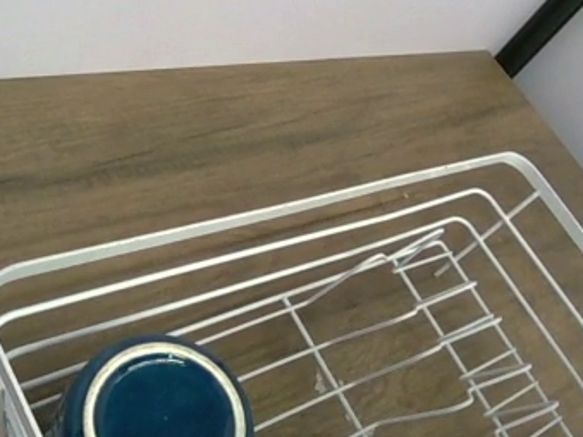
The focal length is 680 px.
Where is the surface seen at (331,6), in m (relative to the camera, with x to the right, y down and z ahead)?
(0.034, -0.188, 0.616)

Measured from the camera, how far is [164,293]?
0.431m

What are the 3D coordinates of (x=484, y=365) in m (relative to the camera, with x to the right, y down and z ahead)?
(0.150, 0.116, 0.530)

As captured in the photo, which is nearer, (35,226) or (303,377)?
(35,226)

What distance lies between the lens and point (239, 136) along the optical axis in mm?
555

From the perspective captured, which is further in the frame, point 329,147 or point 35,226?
point 329,147

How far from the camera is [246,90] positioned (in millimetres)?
594

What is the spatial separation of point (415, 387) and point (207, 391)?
0.786 ft

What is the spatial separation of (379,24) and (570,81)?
0.994 feet

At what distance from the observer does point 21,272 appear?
26.2 cm

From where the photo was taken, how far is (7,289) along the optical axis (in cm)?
38.0

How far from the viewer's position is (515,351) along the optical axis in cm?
54.6

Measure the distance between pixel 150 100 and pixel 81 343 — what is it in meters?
0.221

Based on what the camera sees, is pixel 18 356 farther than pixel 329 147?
No

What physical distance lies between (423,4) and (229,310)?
41.1cm

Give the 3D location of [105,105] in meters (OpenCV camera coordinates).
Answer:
(-0.140, -0.084, 0.505)

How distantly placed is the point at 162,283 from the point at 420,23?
43.8 centimetres

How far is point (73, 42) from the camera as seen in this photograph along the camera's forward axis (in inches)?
19.06

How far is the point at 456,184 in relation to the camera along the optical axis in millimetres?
660

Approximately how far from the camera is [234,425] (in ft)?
0.929

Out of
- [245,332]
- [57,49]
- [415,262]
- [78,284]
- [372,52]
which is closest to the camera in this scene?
[78,284]

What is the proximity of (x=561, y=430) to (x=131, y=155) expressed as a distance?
1.290ft

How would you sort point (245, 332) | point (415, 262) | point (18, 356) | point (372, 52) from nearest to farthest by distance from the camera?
point (18, 356) → point (245, 332) → point (415, 262) → point (372, 52)
